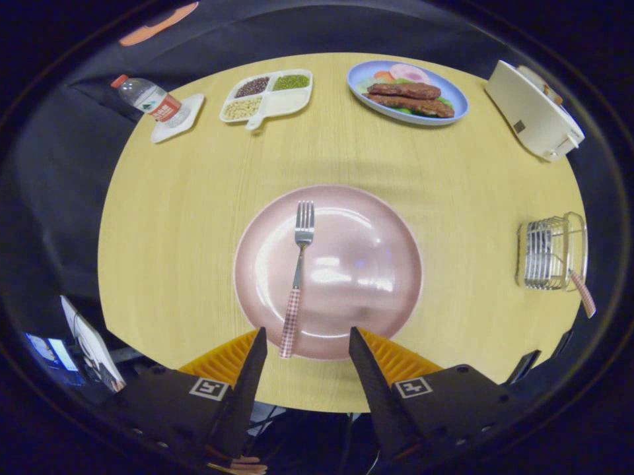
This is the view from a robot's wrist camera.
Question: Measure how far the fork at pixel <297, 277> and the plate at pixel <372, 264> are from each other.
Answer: ~8.4cm

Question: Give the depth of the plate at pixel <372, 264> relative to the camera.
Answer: ~22.4cm

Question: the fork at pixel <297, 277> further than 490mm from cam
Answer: No

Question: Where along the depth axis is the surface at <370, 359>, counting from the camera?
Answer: ~9.7cm

